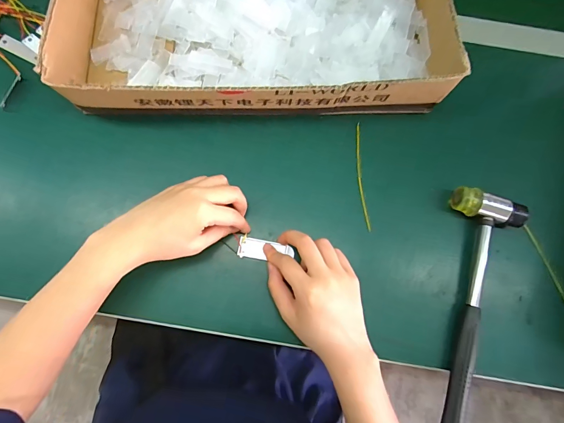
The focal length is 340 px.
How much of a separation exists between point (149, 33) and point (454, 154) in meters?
0.390

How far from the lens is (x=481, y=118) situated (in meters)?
0.394

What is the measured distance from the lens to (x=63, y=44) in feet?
1.111

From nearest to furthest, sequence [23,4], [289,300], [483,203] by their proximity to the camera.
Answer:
[289,300], [483,203], [23,4]

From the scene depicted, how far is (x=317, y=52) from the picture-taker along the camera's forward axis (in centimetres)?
38.8

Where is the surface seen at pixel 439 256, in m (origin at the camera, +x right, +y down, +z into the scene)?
(0.175, 0.048, 0.389)

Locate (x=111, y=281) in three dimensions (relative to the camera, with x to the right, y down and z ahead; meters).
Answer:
(-0.151, 0.061, 0.306)

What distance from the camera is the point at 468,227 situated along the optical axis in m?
0.383

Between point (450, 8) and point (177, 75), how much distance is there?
0.306m

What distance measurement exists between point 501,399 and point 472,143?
1.012m

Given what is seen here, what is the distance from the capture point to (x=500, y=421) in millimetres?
1055

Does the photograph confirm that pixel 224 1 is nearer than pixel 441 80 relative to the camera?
No

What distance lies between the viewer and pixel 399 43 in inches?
15.53

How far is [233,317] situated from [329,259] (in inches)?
4.44

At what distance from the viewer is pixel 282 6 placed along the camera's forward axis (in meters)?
0.380

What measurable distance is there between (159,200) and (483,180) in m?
0.360

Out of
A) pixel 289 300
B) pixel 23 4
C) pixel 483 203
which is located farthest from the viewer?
pixel 23 4

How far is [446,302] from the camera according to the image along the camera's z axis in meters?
0.371

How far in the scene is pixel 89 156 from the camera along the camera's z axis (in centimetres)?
38.1

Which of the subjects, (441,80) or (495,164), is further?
(495,164)

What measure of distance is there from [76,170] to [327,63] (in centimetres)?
31.0

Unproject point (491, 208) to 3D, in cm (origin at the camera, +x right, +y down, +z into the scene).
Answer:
(22.4, -0.4, 37.1)
